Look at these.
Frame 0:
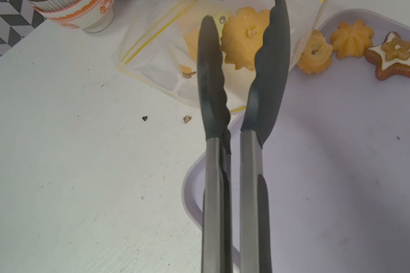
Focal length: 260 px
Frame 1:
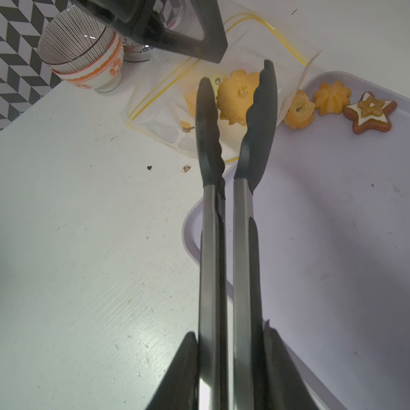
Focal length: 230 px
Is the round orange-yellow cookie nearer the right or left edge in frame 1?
right
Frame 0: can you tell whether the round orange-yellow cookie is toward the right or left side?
right
